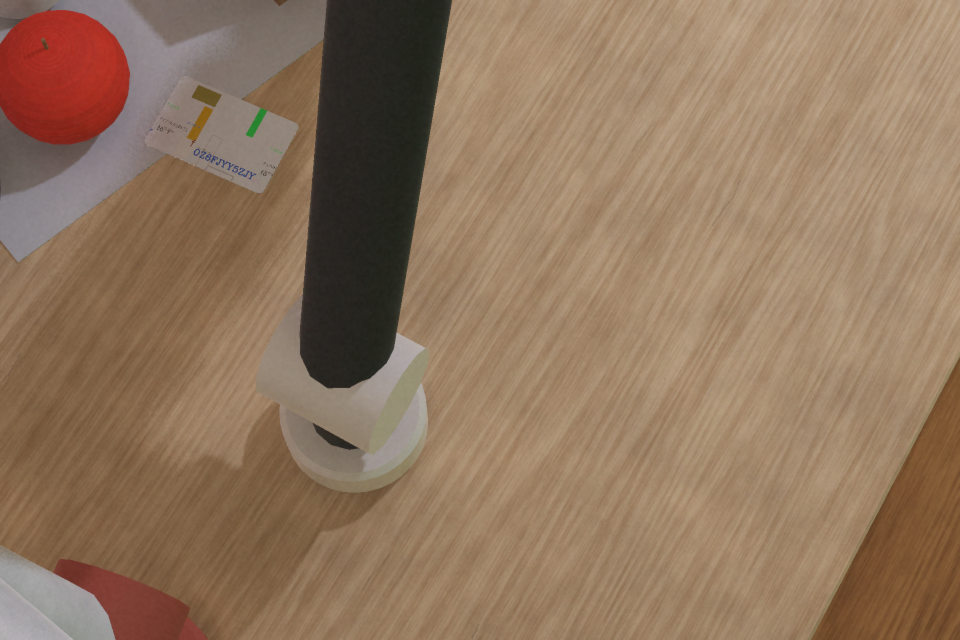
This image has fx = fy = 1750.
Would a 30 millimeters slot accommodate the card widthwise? No
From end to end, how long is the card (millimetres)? 84 millimeters
